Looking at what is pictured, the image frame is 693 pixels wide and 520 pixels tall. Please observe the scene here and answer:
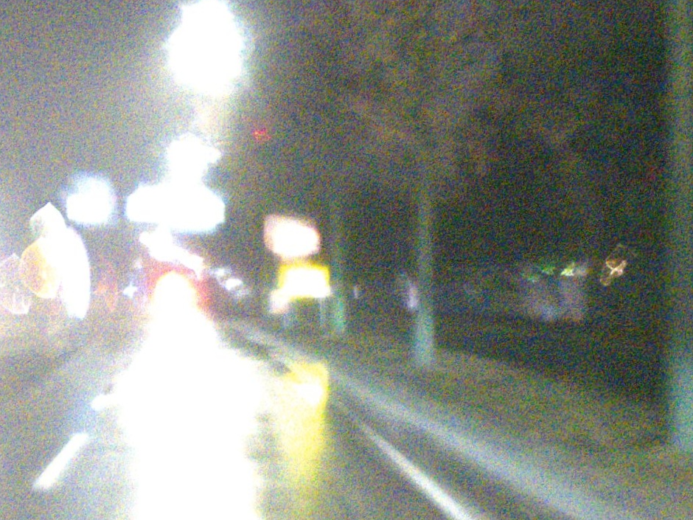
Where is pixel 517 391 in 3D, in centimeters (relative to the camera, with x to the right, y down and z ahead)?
(229, 170, 1636)

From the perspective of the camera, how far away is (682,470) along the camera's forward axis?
30.4ft

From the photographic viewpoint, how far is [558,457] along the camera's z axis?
964 cm

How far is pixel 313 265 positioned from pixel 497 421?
72.0ft

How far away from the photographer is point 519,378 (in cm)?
1797

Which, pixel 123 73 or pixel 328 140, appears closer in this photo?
pixel 328 140

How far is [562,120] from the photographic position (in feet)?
57.1

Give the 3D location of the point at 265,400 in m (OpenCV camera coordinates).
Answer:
(-2.32, 3.82, 33.71)

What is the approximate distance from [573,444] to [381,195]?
100 feet

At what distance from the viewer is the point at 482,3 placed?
1941cm

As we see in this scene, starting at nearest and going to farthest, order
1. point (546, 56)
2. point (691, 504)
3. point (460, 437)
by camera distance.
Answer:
point (691, 504), point (460, 437), point (546, 56)

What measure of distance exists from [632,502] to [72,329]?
66.9m

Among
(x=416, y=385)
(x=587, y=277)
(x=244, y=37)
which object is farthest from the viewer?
(x=587, y=277)

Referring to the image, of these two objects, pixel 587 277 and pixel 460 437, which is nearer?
pixel 460 437

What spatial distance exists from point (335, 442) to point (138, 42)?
144ft

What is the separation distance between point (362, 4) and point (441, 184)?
3.09 m

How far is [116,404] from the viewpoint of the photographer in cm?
7236

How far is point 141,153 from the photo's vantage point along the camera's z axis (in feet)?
238

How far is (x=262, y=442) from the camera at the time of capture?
33509 millimetres

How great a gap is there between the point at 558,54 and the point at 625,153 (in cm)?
1325

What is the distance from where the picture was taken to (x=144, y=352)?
7292cm

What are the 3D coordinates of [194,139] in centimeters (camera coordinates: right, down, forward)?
(-936, -710, 7311)
